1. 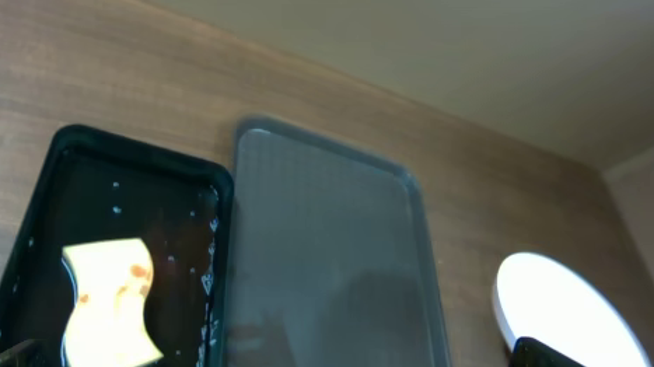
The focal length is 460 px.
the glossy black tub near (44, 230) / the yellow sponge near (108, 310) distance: 4 in
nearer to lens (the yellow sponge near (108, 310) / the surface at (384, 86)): The yellow sponge near (108, 310)
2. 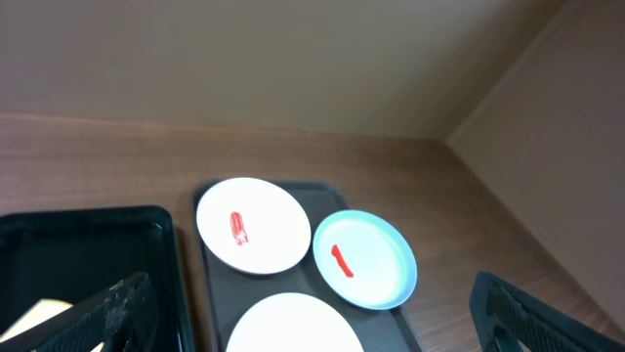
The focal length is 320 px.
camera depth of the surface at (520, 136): 35 in
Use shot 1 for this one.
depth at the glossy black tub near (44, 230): 15 in
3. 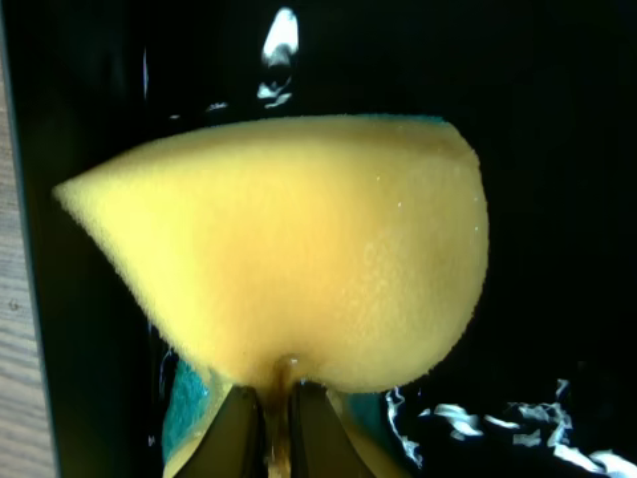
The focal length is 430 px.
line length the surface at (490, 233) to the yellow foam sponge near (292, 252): 2 in
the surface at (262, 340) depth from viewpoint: 3 in
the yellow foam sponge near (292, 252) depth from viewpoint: 3 in
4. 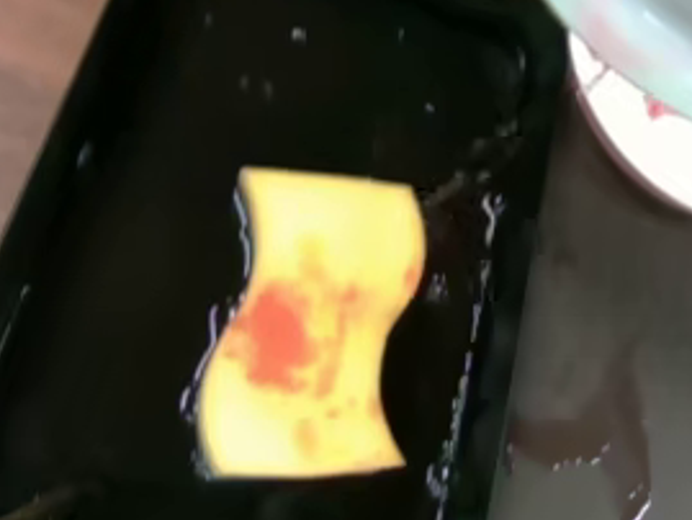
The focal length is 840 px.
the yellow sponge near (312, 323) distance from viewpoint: 13 in
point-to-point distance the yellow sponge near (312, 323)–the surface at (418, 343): 2 in
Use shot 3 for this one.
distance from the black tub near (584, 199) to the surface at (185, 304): 3 in
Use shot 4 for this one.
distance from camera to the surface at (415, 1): 15 in
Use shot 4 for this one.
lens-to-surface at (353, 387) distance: 13 in
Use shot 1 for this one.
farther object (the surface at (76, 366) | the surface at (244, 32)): The surface at (244, 32)
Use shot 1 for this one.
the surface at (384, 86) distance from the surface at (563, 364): 29 in
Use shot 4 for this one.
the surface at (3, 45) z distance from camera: 14 in
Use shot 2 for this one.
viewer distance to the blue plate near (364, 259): 22 in
